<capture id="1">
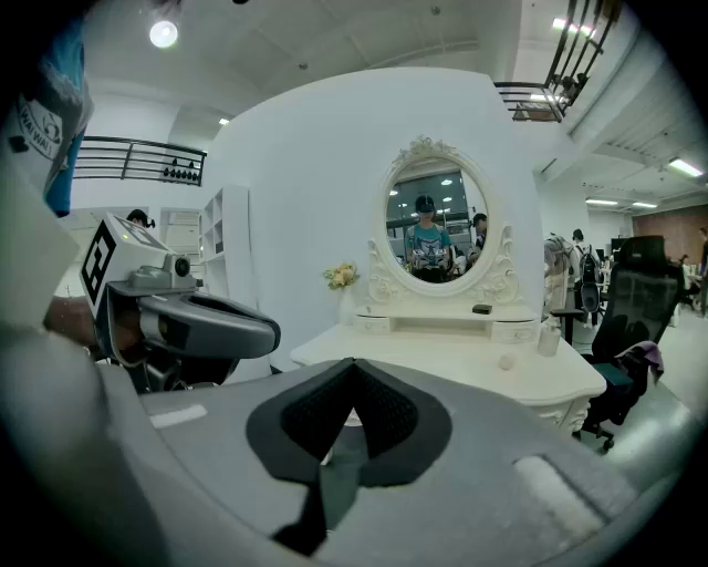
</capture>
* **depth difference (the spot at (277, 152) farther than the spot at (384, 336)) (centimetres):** 45.1
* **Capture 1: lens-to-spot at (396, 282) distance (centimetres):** 76.2
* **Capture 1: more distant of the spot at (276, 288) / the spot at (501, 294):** spot at (276, 288)
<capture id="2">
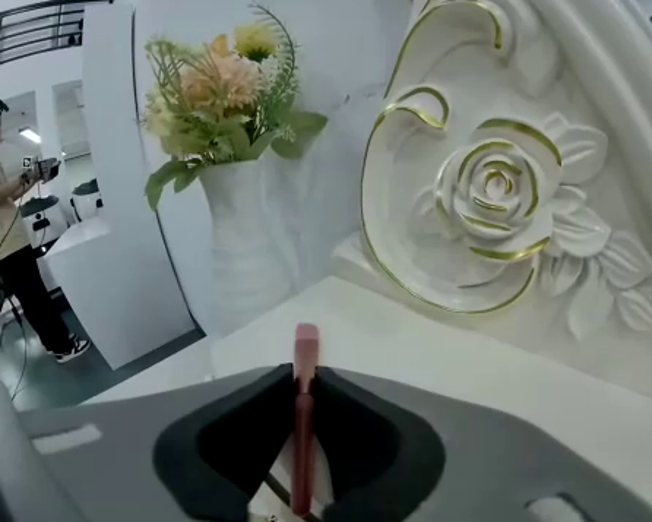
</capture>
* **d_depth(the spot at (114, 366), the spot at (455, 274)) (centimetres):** 79.2
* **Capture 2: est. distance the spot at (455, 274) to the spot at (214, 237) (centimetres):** 19.0
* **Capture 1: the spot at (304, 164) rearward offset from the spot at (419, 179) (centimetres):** 31.6
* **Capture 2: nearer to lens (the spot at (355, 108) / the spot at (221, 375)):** spot at (221, 375)
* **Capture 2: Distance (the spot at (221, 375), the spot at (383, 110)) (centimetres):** 18.7
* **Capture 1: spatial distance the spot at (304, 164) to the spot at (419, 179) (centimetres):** 77.8
